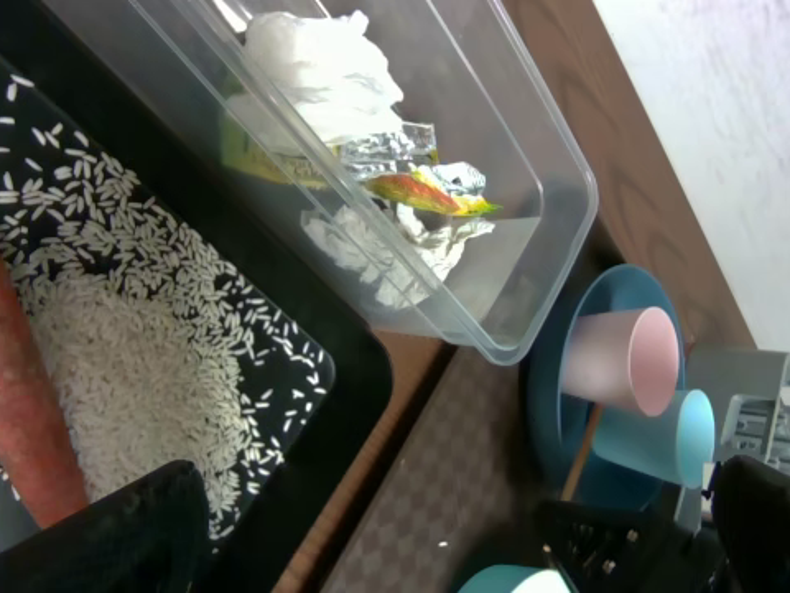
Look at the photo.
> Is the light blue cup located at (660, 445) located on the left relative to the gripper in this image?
No.
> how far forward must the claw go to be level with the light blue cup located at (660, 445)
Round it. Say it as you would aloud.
Nine inches.
